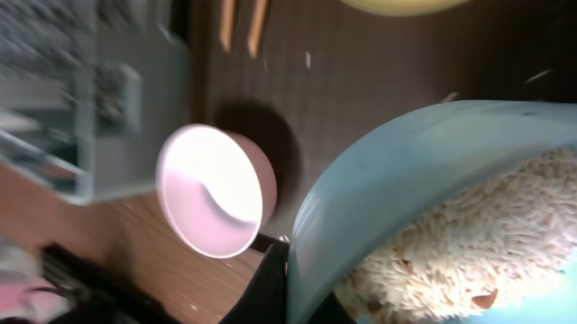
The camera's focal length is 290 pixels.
Prompt: Report the depth value at the point at (189, 187).
Response: 11.9 in

Prompt: Which of these is closer to the viewer: the point at (296, 138) or the point at (520, 82)?
Response: the point at (520, 82)

Prompt: What's the straight distance from the point at (520, 82) over to the point at (489, 90)?
Response: 0.7 in

